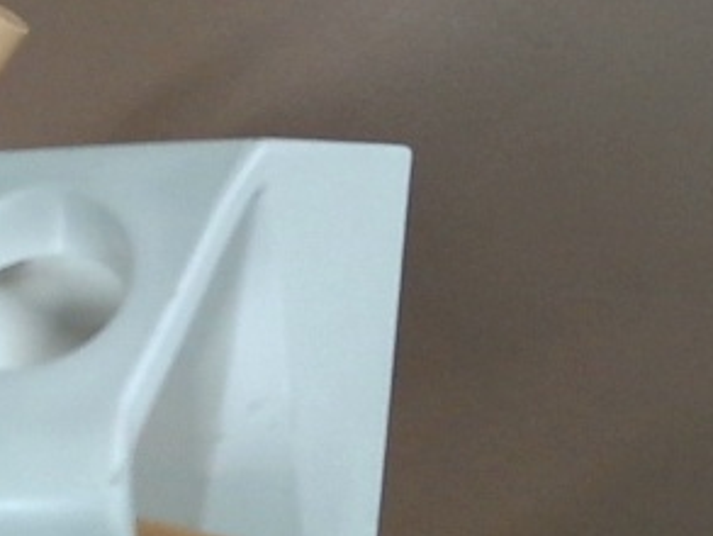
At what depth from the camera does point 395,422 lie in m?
0.383

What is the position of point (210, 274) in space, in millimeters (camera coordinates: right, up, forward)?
(-17, -1, 107)

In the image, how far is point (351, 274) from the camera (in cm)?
13.0

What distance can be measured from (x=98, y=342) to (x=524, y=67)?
0.331m

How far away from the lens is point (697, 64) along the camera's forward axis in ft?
1.387

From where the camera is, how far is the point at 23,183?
4.26 inches

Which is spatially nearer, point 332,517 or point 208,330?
point 208,330

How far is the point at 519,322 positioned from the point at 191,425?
0.989ft

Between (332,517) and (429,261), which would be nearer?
(332,517)

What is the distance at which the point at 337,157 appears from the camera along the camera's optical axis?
12.5 cm

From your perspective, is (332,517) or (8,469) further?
(332,517)

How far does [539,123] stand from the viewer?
402mm

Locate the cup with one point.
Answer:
(139, 464)

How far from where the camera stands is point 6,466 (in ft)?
0.275

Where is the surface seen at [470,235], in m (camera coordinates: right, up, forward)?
(0.044, 0.013, 0.393)

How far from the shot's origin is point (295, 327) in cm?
12.2

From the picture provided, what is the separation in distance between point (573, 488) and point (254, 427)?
31.2 centimetres

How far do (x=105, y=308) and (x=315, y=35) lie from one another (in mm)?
283
